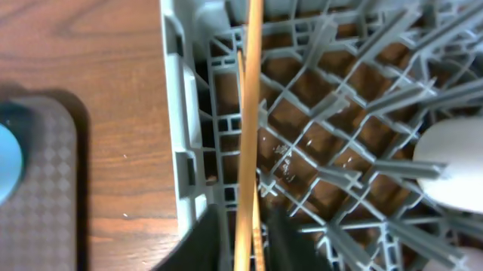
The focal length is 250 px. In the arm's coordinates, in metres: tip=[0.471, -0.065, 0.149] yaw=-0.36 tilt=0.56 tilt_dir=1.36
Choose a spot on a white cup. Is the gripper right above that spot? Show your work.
White cup: pixel (453, 173)
Where the gripper would land: (253, 190)
Gap right in the image ≈ 0.140 m
Gap up in the image ≈ 0.017 m
Image right, in the arm's axes = (cos(yaw), sin(yaw)) = (cos(-0.36), sin(-0.36)) = (0.936, -0.352)
Image up, in the arm's axes = (-sin(yaw), cos(yaw)) = (0.352, 0.936)
Move = gap right · image right + gap up · image up = 0.140 · (0.936, -0.352) + 0.017 · (0.352, 0.936) = (0.137, -0.033) m
Goal = tip + move = (0.471, -0.065) + (0.137, -0.033) = (0.608, -0.098) m
Length of the move = √(0.137² + (-0.033)²) = 0.141 m
Lined up (within 0.02 m)? 0.141 ≥ 0.02, so no
